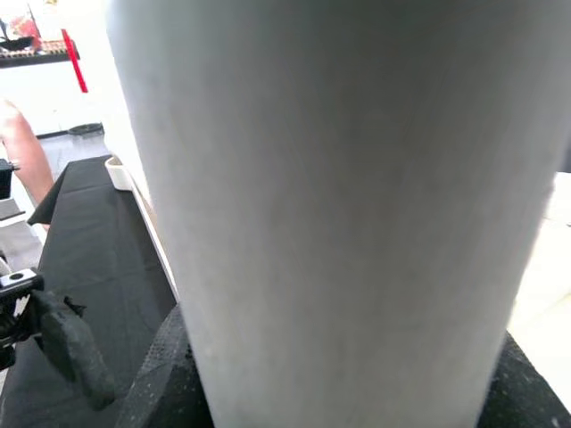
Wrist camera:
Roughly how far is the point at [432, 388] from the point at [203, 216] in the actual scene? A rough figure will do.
46 mm
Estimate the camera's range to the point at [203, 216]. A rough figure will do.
49 mm
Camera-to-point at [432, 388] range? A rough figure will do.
59 mm
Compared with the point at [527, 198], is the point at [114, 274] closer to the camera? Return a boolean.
false
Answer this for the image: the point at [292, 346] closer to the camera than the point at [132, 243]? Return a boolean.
true
